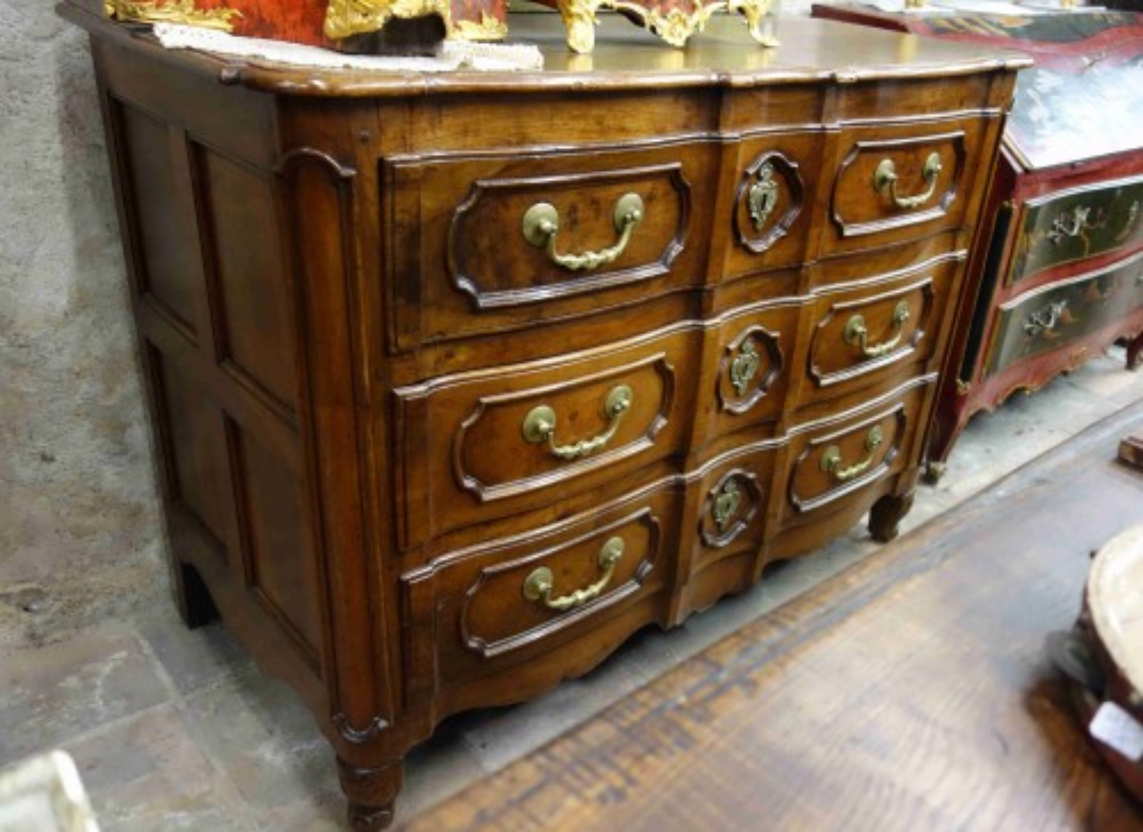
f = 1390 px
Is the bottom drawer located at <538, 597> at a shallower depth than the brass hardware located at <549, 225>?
no
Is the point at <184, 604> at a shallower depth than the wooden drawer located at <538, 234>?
no
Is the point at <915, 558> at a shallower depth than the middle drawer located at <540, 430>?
yes
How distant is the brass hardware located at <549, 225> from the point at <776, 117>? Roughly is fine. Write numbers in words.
forty-two centimetres
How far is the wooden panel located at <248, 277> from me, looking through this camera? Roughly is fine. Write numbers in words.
one hundred seventy-nine centimetres
